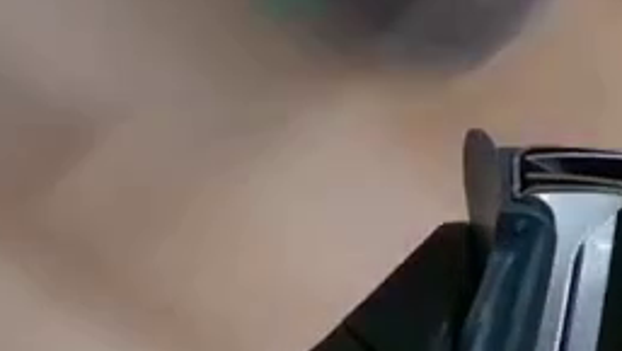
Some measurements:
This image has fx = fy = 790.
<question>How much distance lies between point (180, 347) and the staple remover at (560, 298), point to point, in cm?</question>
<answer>~15.9 cm</answer>
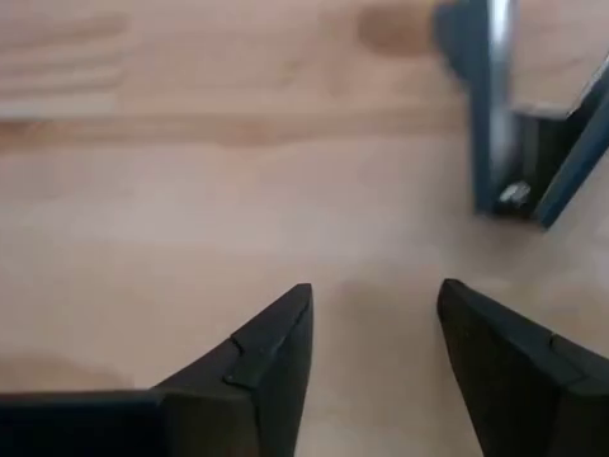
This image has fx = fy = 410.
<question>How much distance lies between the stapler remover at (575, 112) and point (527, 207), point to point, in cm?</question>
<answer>~2.1 cm</answer>
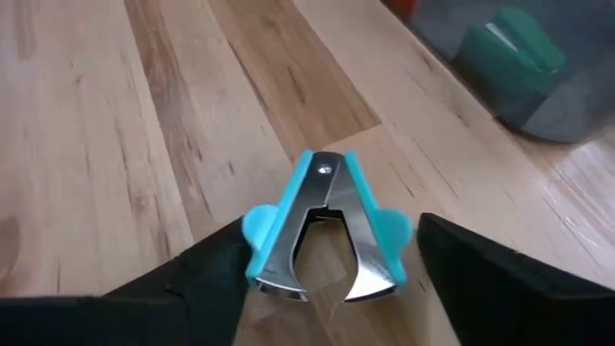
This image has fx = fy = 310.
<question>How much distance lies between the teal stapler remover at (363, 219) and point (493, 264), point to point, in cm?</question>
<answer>~3.2 cm</answer>
